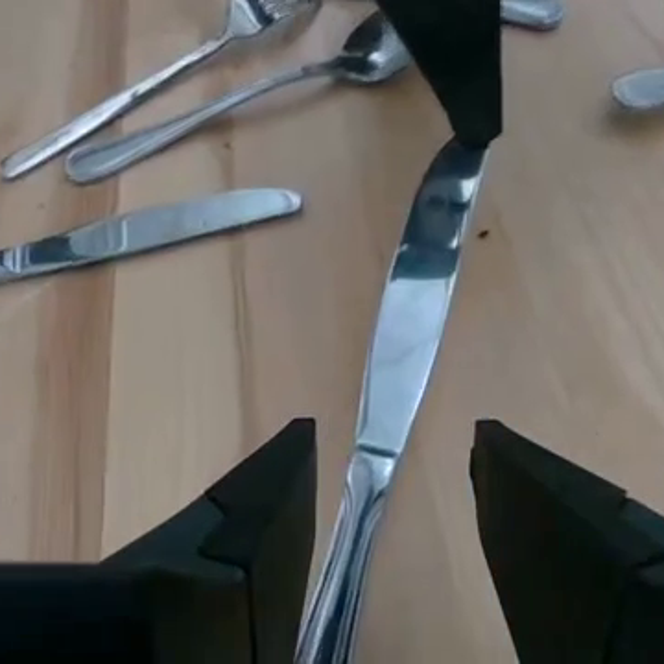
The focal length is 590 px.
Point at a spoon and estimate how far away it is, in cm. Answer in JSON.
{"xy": [646, 89], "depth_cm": 23.4}
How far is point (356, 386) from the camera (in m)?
0.182
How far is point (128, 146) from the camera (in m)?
0.246
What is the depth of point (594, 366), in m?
0.179
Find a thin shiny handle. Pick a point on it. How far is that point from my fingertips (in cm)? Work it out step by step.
Where the fingertips would meet: pixel (397, 434), depth ≈ 10.9 cm
Thin shiny handle: pixel (126, 100), depth ≈ 25.9 cm
Forward = object depth - fingertip depth = 25.9 - 10.9 = 15.0 cm
Right of the fingertips ≈ -10.4 cm
Down from the fingertips ≈ -12.0 cm
Straight-line distance = √(forward² + right² + down²) = √(15.0² + (-10.4)² + (-12.0)²) = 21.8 cm
